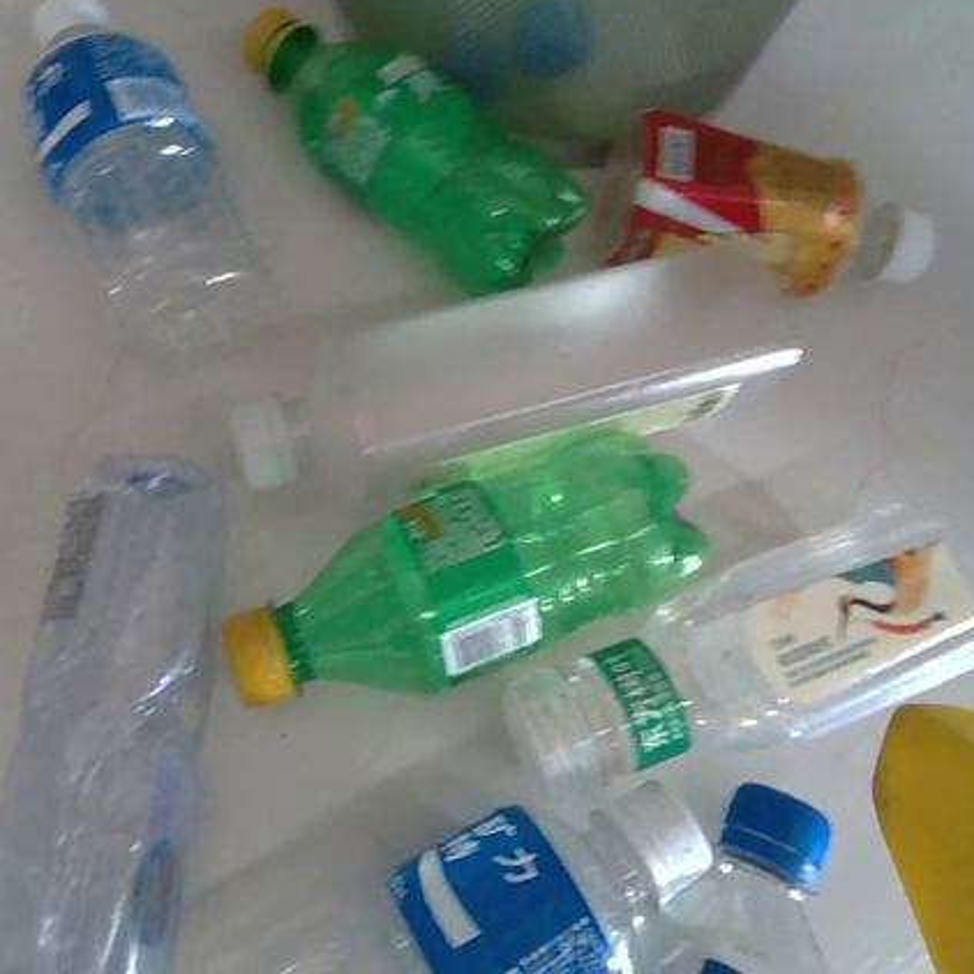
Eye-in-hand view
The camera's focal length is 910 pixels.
Prompt: If a robot sorting these two by position mixed up its rule and ordered them left-to-right instead of right-to-left, which comes first, the green yellow-capped bottle @ (x=474, y=571) or the red-labelled bottle @ (x=742, y=204)?
Response: The green yellow-capped bottle

Prompt: If every pixel's y were replaced by height minus y, which side would the red-labelled bottle @ (x=742, y=204) land on, right or left?
Response: Right

